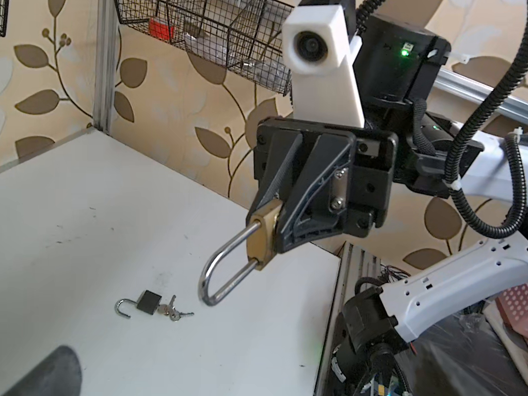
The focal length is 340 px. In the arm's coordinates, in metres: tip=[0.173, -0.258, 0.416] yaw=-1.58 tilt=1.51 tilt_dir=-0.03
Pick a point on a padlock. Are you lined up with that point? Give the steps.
Padlock: at (262, 237)
Going straight down, the gripper lands: below the picture
Offset right in the picture ≈ 0.015 m
Offset up in the picture ≈ 0.079 m
Picture right, in the arm's axes = (cos(yaw), sin(yaw)) = (cos(-1.58), sin(-1.58)) = (-0.009, -1.000)
Picture up, in the arm's axes = (-sin(yaw), cos(yaw)) = (1.000, -0.009)
Move = offset right * picture right + offset up * picture up = 0.015 * (-0.009, -1.000) + 0.079 * (1.000, -0.009) = (0.079, -0.016) m
Target = tip + move = (0.173, -0.258) + (0.079, -0.016) = (0.252, -0.274) m
Distance to move = sqrt(0.079^2 + (-0.016)^2) = 0.081 m
Lined up (within 0.02 m)? 0.081 >= 0.02, so no
